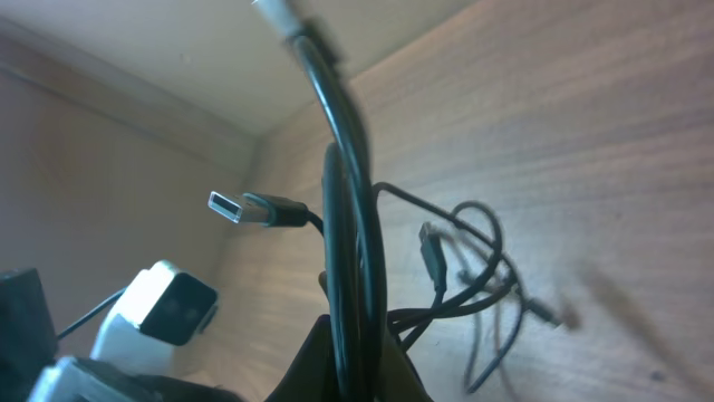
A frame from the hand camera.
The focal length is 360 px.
Comparing how far the spot at pixel 322,323 and the spot at pixel 28,249 are from the camera, the nearer is the spot at pixel 322,323.
Measured point to point, the spot at pixel 28,249 and the spot at pixel 476,105 are 31.9in apart.
Of the spot at pixel 209,179 and the spot at pixel 463,237, the more distant from the viewpoint is the spot at pixel 209,179.
The spot at pixel 86,37 and the spot at pixel 209,179 are 14.0in apart.
Of the two, the spot at pixel 476,105 and the spot at pixel 81,47, the one nearest the camera is the spot at pixel 476,105.
The distance from the spot at pixel 81,47 to the spot at pixel 463,237 is 32.3in.
Seen from the camera, the spot at pixel 86,37 lies at a depth of 26.8in.
